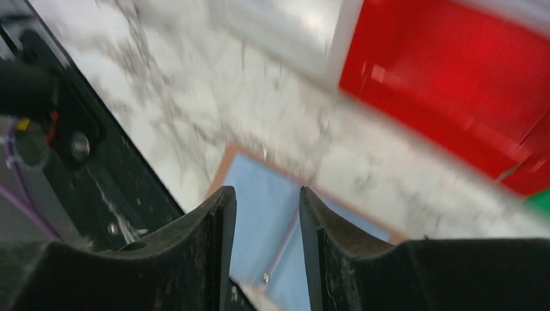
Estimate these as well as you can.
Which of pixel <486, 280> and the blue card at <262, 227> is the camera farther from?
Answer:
The blue card at <262, 227>
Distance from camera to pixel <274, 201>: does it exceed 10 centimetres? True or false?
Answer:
True
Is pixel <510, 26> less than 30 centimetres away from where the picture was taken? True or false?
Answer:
True
